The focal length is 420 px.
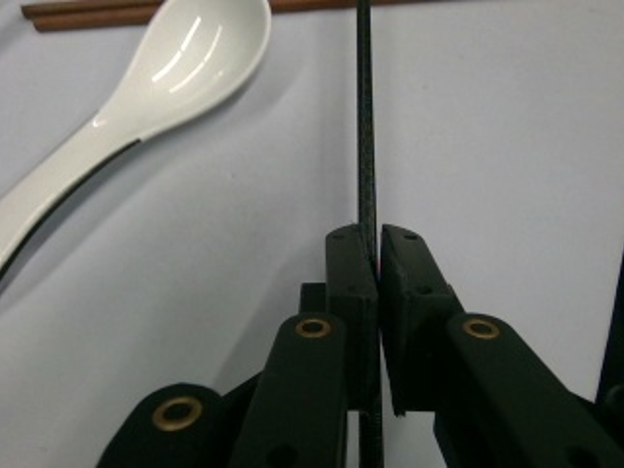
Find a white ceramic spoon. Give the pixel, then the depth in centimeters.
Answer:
(104,125), 13.5 centimeters

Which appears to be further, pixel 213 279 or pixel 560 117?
pixel 560 117

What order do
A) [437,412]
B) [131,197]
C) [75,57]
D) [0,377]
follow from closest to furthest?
1. [437,412]
2. [0,377]
3. [131,197]
4. [75,57]

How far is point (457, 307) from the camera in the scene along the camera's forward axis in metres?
0.076

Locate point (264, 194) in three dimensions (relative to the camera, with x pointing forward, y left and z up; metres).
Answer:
(0.142, 0.016, 0.013)

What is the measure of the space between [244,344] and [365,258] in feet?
0.170

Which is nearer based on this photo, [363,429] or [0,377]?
[363,429]

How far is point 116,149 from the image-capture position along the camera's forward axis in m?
0.132

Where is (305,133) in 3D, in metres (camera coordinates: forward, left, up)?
(0.152, 0.002, 0.036)

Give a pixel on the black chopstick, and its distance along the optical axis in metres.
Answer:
(365, 117), 0.128 metres

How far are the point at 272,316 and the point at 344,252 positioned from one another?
0.145 ft

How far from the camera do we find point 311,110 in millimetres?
156

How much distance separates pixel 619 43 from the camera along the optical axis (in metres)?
0.177

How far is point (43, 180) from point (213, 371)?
0.242ft

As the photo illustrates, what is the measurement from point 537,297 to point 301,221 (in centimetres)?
7.9

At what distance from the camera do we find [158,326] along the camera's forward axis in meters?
0.124

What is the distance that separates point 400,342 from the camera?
77 mm

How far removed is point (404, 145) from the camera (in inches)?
5.97

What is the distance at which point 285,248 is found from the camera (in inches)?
5.30
